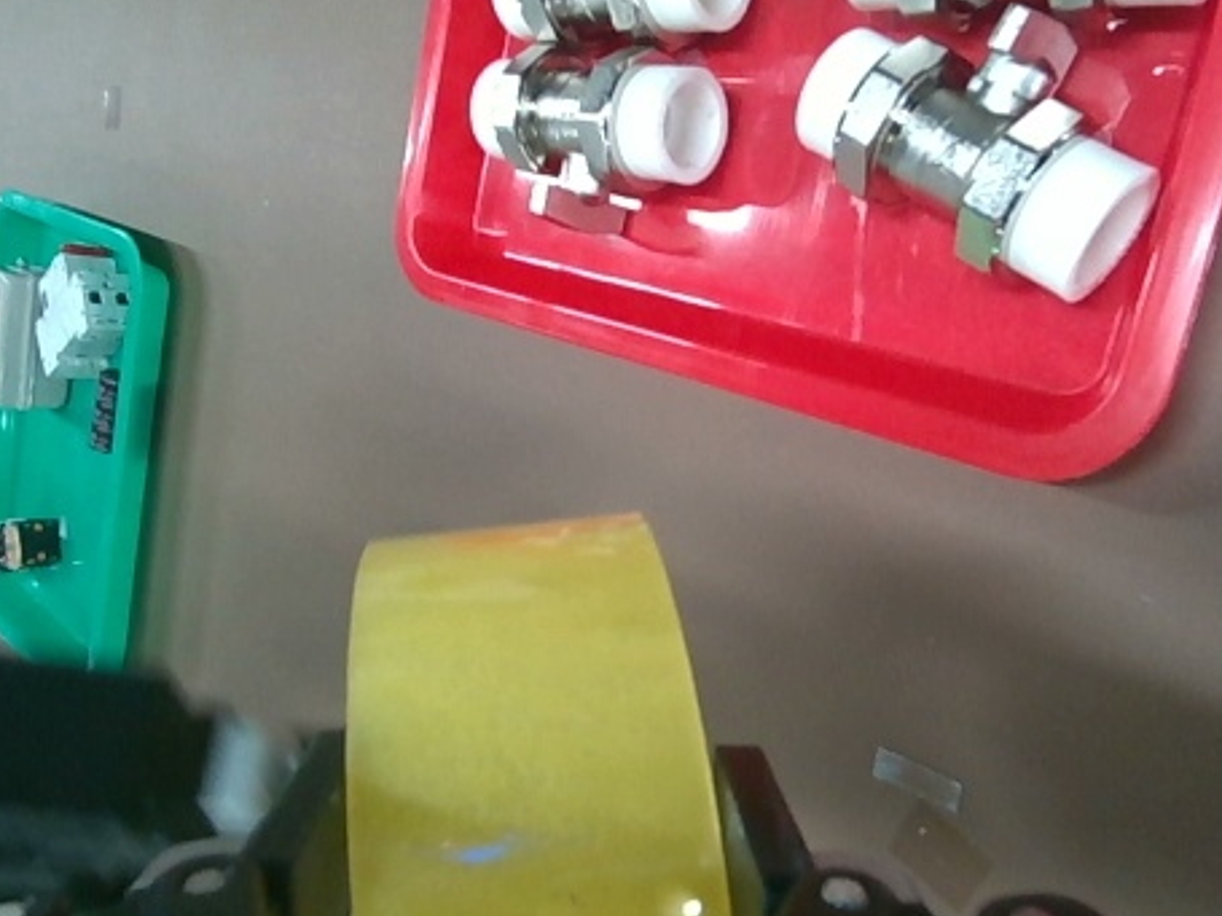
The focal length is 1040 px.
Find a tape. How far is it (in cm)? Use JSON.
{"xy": [538, 860], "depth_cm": 13.5}
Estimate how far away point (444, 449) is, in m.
0.502
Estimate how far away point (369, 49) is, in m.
0.536
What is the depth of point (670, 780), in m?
0.139
